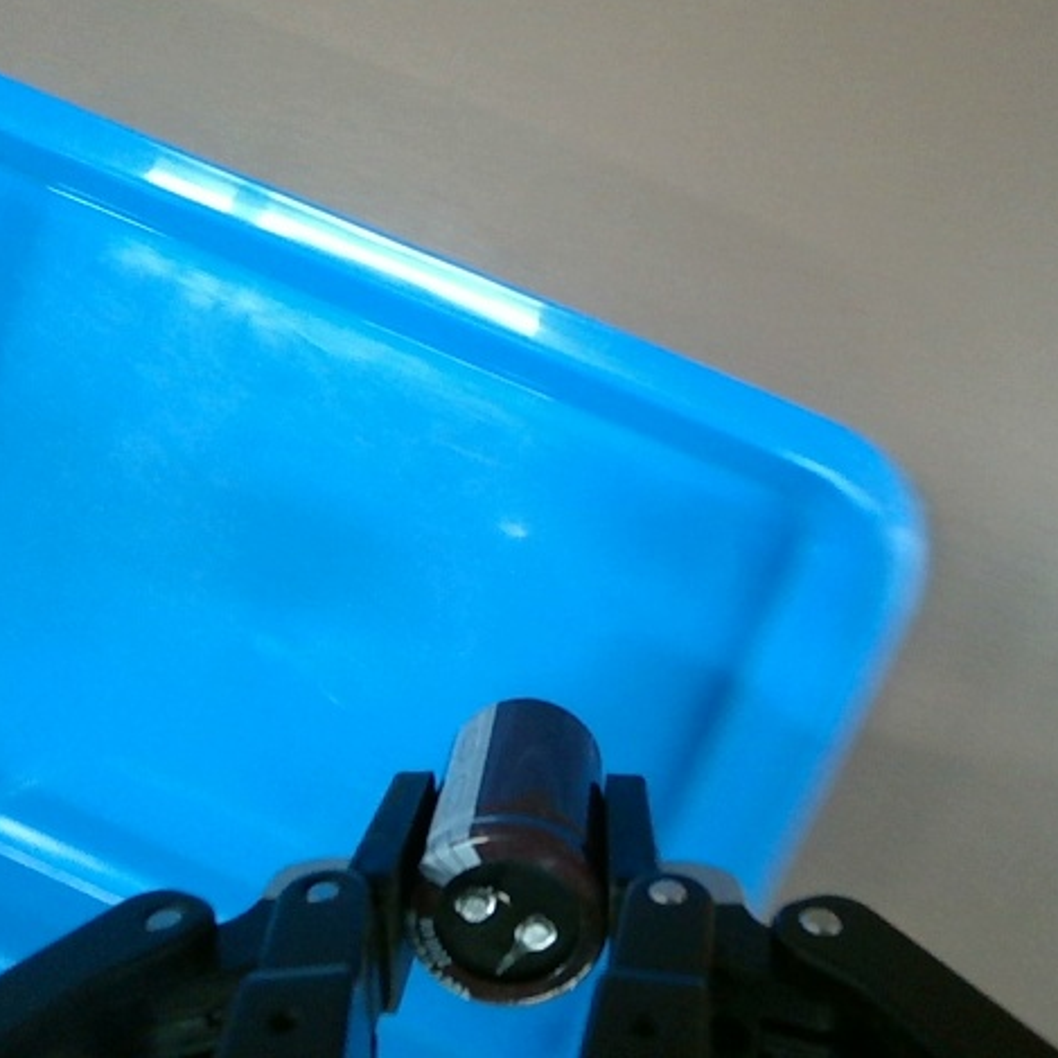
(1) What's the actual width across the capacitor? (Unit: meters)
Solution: 0.025 m.
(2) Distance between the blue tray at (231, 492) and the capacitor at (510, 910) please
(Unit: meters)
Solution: 0.191 m.
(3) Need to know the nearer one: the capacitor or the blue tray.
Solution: The capacitor.
